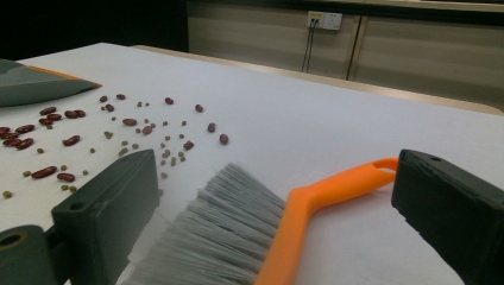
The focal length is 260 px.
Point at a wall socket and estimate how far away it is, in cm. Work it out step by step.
Pixel: (329, 19)
Edges: (308, 19), (340, 22)
Size in the image = sqrt((340 - 308)^2 + (22 - 19)^2) = 32 px
Physical size: about 16.1 cm
Distance = focal length * physical size / size in the image = 260 * 16.1 / 32 = 130.8 cm
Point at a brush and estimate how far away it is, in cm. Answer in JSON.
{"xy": [230, 242], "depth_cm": 14.0}
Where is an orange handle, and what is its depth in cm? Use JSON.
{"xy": [361, 179], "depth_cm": 19.5}
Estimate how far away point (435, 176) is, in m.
0.076
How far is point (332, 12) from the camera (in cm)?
128.4
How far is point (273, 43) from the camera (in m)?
1.474
